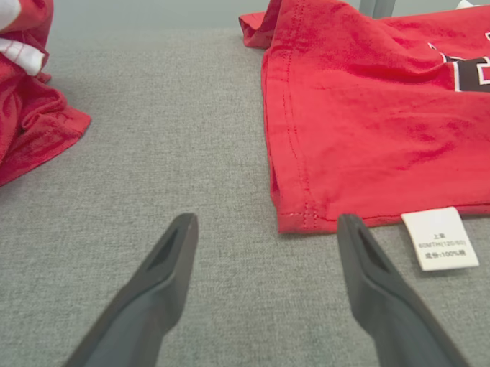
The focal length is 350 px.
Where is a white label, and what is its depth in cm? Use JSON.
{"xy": [439, 239], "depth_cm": 15.7}
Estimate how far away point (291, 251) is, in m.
0.16
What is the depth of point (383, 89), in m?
0.24
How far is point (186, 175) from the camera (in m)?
0.19
